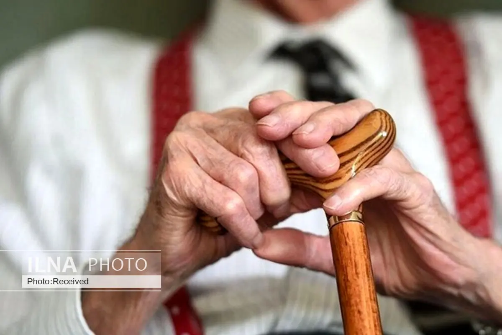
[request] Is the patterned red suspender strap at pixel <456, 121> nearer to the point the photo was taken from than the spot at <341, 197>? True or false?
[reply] false
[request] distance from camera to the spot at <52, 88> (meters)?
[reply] 0.994
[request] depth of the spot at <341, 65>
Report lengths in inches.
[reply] 39.5
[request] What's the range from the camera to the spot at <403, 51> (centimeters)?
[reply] 103.1
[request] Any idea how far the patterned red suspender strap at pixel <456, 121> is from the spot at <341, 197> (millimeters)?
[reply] 322
